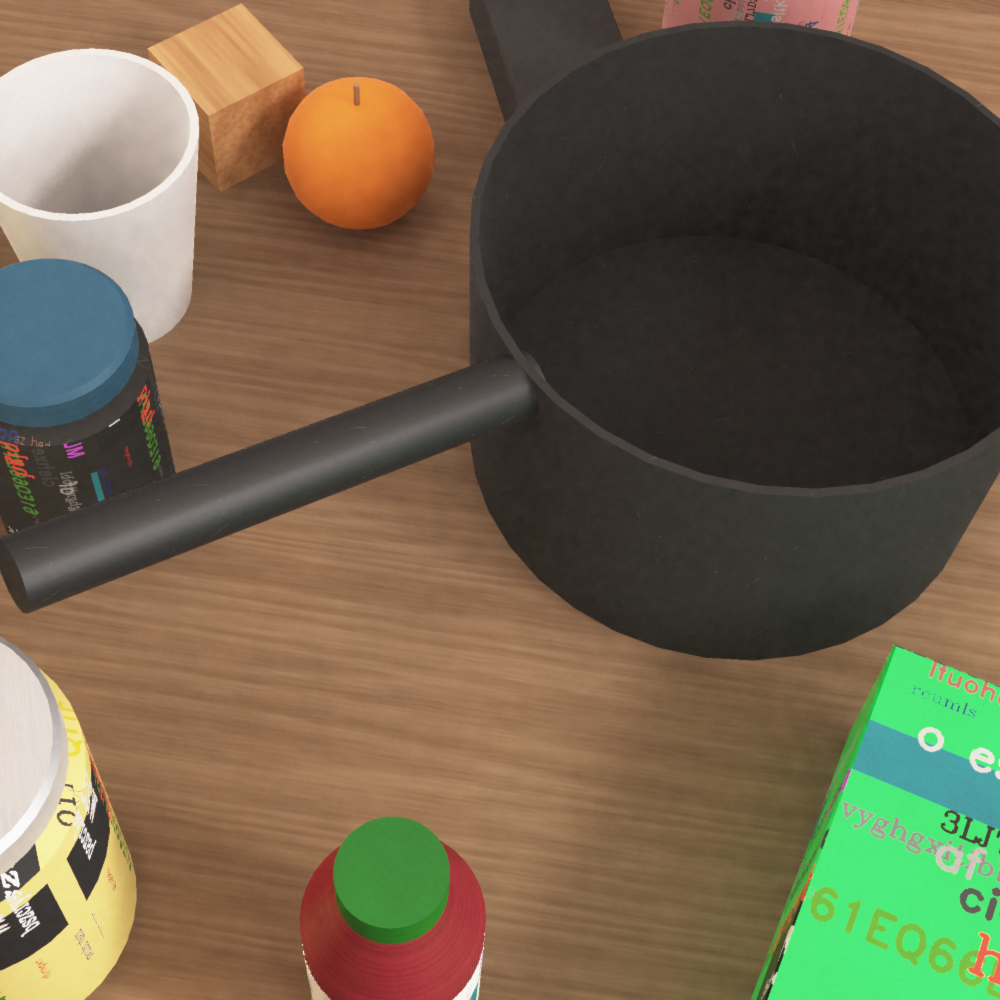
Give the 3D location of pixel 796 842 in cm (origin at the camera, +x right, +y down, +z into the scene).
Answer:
(9.9, 11.4, 58.9)

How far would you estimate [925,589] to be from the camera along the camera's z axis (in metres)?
0.642

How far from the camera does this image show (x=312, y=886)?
1.589 feet

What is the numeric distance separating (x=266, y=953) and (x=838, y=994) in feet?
0.599

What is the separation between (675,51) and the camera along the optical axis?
63.2cm

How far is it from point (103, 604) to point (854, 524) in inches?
10.42

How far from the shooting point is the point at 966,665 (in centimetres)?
62.6

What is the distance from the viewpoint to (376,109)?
680 mm

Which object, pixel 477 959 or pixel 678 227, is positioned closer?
pixel 477 959

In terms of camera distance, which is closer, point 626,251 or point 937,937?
point 937,937

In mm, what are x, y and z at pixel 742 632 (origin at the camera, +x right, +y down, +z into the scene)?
(83, 45, 605)

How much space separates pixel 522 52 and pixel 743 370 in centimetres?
16.9

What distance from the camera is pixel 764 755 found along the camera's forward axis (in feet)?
1.985

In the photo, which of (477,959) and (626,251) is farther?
(626,251)

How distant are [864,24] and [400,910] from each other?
0.507 m

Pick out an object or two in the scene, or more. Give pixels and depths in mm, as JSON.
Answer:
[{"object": "cube", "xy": [235, 92], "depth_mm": 696}, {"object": "pot", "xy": [698, 330], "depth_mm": 695}]

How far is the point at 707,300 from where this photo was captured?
0.703 meters

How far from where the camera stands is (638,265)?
2.331 feet
